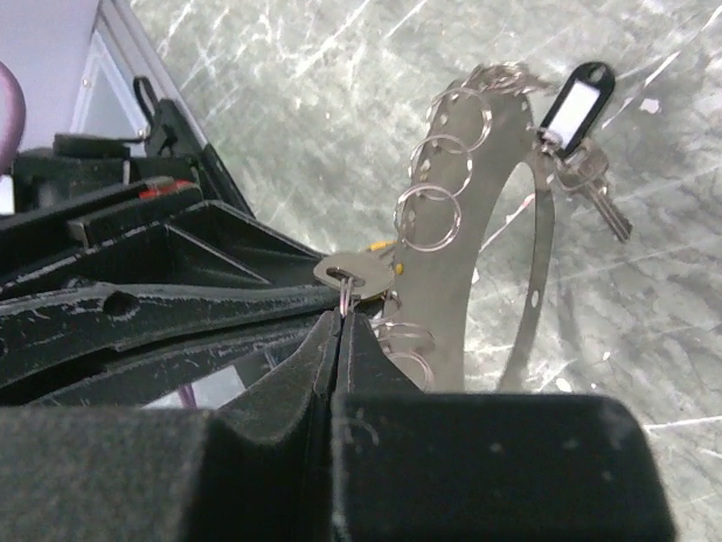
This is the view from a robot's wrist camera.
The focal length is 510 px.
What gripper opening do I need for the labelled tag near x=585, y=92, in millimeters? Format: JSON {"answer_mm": 21}
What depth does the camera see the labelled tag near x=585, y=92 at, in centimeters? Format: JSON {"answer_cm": 23.5}
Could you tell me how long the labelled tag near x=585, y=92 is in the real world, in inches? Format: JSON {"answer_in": 1.5}
